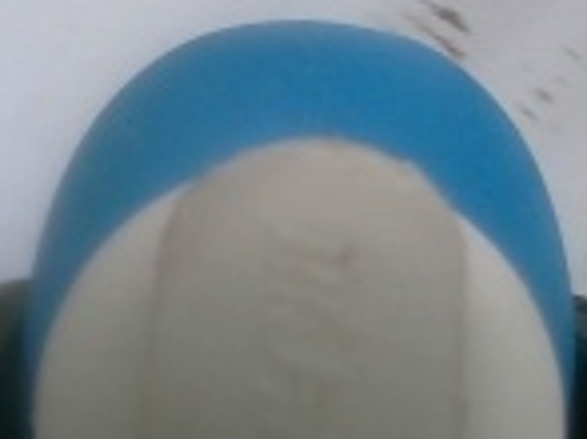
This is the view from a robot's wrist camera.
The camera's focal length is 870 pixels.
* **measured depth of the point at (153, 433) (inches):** 2.8
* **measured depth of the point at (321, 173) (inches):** 2.8
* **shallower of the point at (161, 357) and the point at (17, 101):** point at (161, 357)
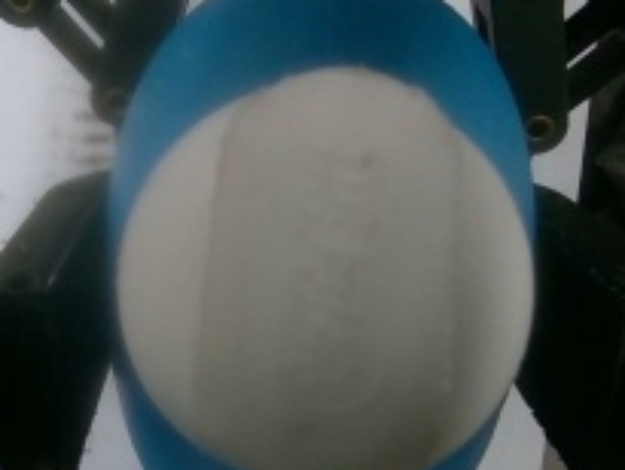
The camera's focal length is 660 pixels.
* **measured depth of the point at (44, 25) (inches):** 4.0
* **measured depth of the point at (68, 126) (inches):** 12.7
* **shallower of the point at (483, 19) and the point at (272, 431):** point at (272, 431)
